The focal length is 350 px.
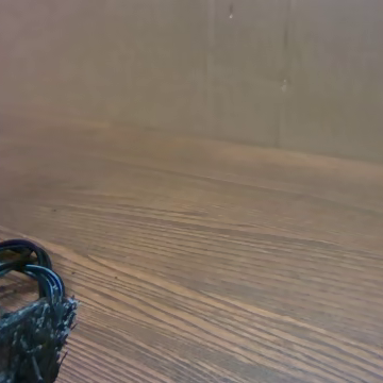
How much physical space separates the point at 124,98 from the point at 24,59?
281mm

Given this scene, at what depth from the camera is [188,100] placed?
68.3 cm

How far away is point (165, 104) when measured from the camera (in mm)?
714

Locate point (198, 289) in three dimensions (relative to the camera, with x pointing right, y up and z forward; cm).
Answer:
(0.8, -9.6, 33.8)

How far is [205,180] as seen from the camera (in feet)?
1.746

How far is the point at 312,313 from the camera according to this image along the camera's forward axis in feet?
0.981

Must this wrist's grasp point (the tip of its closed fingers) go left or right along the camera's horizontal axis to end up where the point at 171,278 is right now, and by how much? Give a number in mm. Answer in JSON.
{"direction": "left", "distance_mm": 31}

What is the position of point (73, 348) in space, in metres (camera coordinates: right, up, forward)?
(-0.094, -0.127, 0.294)

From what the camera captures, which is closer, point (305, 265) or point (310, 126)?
point (305, 265)

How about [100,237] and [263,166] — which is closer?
[100,237]

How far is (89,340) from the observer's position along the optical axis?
0.299m

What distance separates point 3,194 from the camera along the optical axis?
0.531 metres

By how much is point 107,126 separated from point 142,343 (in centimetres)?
55.8

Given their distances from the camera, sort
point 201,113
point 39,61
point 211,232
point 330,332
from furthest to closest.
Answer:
point 39,61 > point 201,113 > point 211,232 > point 330,332

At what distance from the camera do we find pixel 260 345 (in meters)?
0.277

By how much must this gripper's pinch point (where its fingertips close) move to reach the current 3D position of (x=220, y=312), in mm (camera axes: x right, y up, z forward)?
(14, -74, 217)

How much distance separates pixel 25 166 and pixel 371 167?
0.576 metres

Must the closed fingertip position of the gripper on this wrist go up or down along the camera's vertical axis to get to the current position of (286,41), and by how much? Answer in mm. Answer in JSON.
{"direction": "up", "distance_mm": 281}

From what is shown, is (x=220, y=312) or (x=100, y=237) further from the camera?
(x=100, y=237)

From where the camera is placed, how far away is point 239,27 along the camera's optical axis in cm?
57.5

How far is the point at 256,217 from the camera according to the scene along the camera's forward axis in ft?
1.433

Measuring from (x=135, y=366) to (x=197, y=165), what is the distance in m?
0.358

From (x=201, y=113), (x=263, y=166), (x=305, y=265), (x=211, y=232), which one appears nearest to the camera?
(x=305, y=265)

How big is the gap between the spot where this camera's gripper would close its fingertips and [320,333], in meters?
0.227

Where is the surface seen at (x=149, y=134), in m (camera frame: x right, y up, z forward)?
(-0.082, 0.115, 0.716)

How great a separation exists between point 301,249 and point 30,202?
14.50 inches
